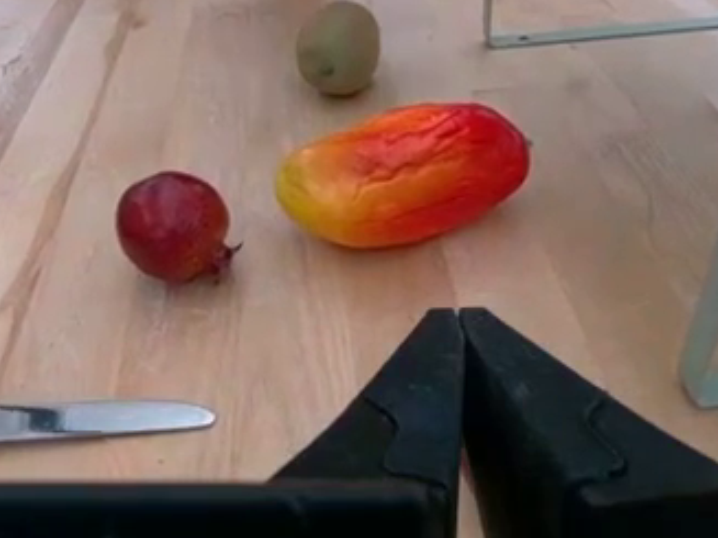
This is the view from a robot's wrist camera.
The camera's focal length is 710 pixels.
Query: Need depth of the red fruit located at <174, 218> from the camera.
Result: Somewhere near 30.3 cm.
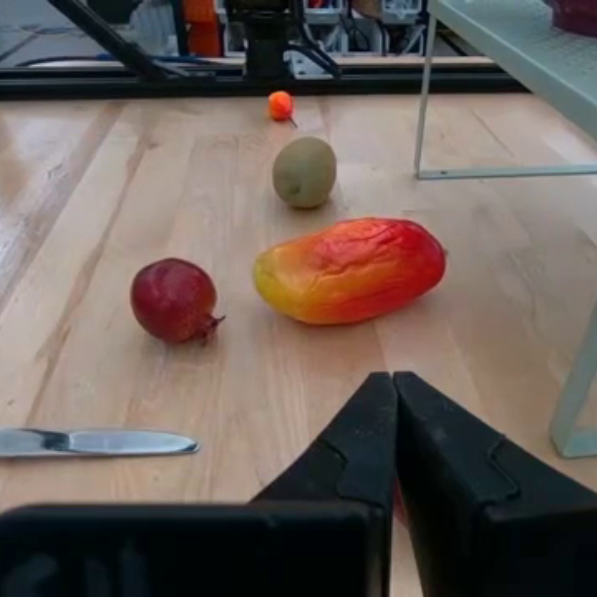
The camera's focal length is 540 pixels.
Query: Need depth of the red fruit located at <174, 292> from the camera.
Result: Somewhere near 30.1 cm.
